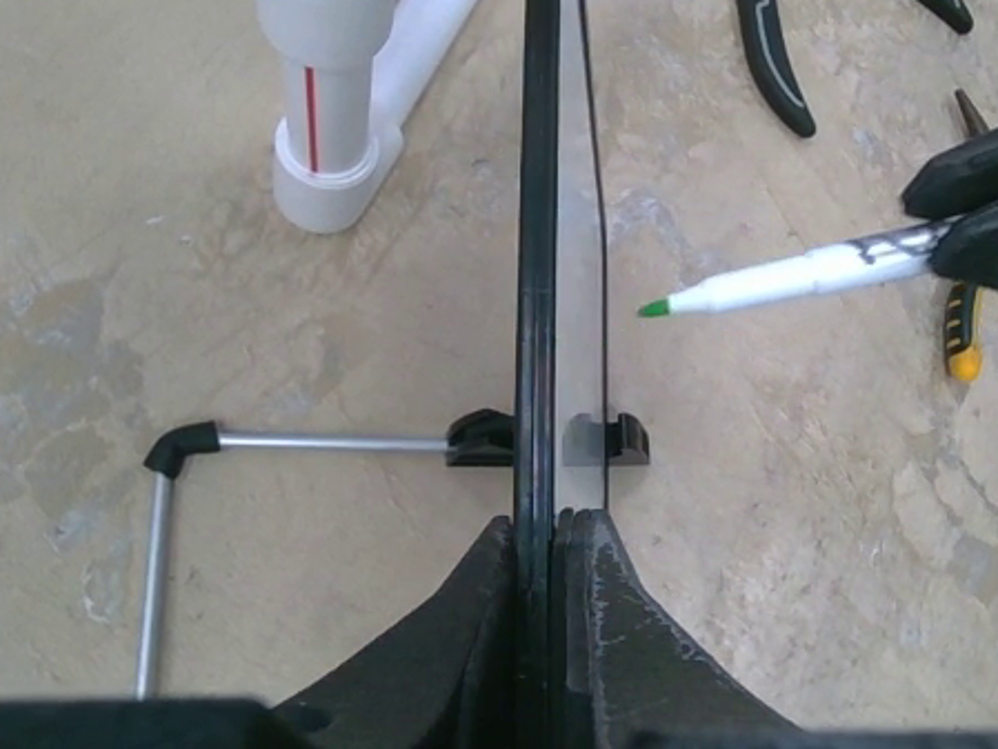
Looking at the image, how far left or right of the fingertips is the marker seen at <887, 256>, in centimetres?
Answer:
6.4 to the right
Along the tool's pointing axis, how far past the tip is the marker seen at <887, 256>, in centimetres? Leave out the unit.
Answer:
6.2
